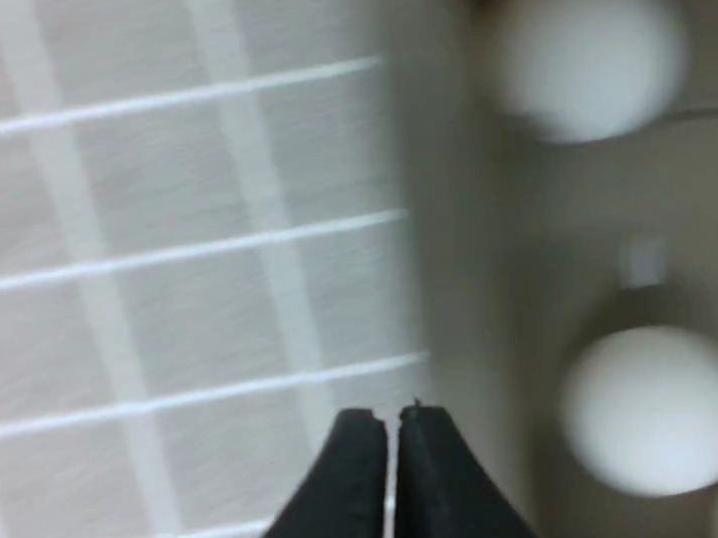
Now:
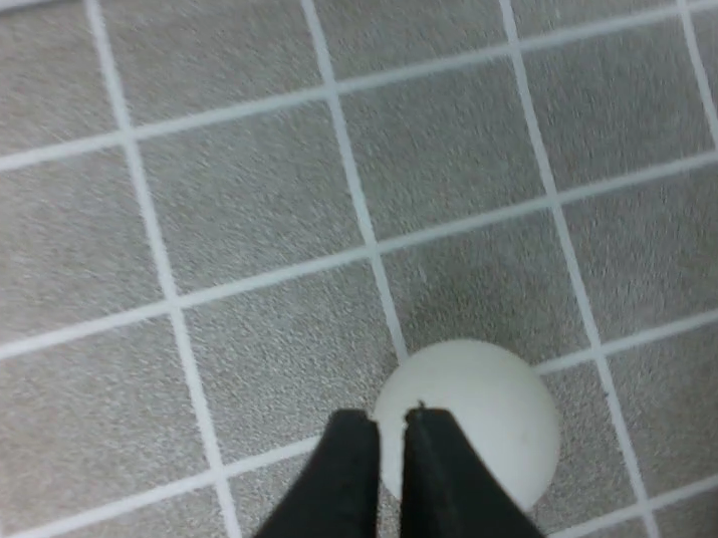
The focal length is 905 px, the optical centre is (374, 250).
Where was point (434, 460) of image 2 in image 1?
on the gripper
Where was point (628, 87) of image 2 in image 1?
out of view
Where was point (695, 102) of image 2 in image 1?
out of view
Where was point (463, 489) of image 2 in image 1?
on the gripper
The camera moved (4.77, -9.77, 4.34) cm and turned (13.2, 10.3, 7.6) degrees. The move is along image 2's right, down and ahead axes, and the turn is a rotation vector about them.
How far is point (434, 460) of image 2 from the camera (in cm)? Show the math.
In image 1: it moves with the camera, so can't triangulate
Estimated depth ≈ 9.9 cm
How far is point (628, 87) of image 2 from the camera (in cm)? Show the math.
In image 1: out of view, so can't triangulate
Estimated depth ≈ 22.5 cm
